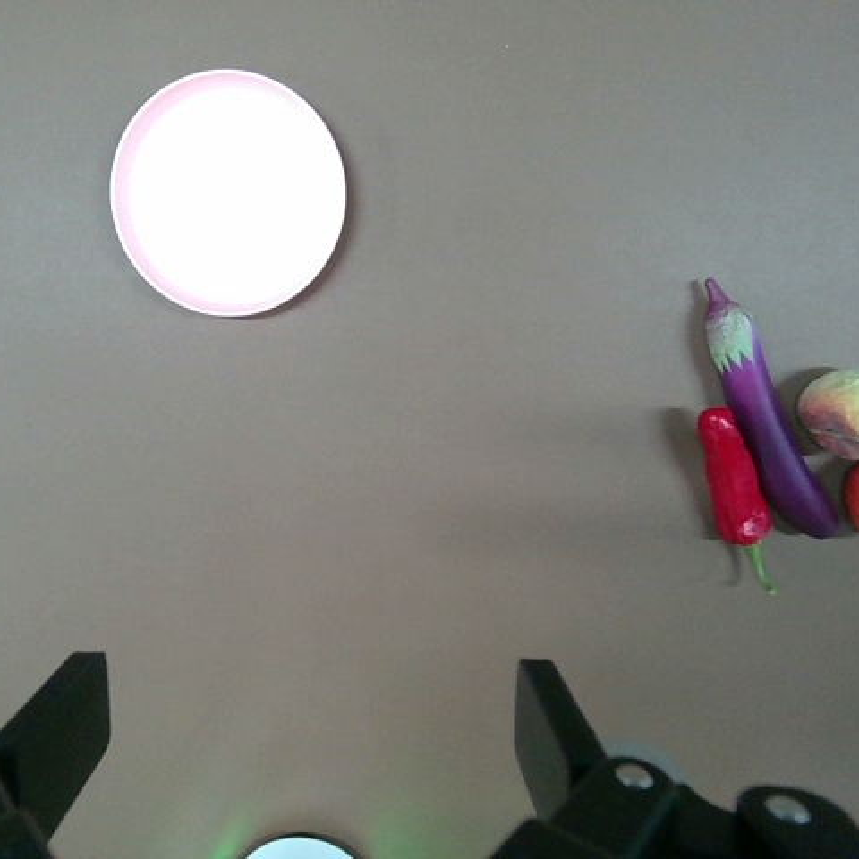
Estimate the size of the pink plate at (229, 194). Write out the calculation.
Real size ≈ 19.8 cm
Edge pixels: (228, 70), (228, 315)
Size in the image = 315 − 70 = 245 px
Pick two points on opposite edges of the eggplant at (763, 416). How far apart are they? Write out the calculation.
Real size ≈ 24.2 cm
Edge pixels: (705, 282), (814, 535)
Size in the image = √((814 − 705)² + (535 − 282)²) = 275 px
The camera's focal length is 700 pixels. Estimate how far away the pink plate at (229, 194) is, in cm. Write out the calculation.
Distance = focal length × real size ÷ size in the image = 700 × 19.8 ÷ 245 = 56.6 cm
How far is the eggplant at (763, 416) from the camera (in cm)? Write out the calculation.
Distance = focal length × real size ÷ size in the image = 700 × 24.2 ÷ 275 = 61.6 cm
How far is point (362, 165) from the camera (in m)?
0.590
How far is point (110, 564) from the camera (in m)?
0.658
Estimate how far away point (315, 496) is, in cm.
63.9
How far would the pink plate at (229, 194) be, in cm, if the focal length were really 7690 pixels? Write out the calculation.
Distance = focal length × real size ÷ size in the image = 7690 × 19.8 ÷ 245 = 621.5 cm
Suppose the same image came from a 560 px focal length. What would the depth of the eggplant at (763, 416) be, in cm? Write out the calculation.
Distance = focal length × real size ÷ size in the image = 560 × 24.2 ÷ 275 = 49.3 cm
